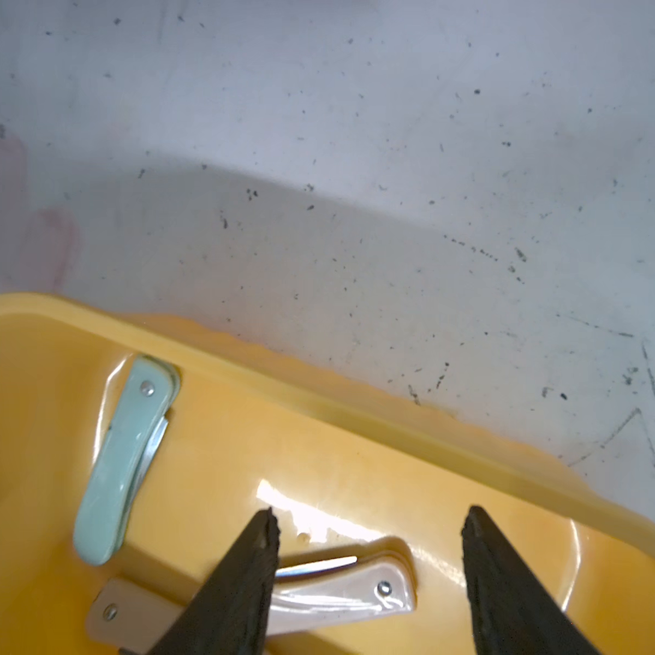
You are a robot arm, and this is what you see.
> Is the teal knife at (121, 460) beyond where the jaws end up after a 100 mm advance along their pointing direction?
No.
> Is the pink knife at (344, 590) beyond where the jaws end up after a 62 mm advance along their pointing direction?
No.
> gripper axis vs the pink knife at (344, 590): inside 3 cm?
No.
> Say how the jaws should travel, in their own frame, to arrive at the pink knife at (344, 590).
9 mm to the left, 71 mm down, 26 mm forward.
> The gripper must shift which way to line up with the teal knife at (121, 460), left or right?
Left.
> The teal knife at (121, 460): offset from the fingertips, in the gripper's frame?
107 mm to the left, 35 mm down, 55 mm forward.
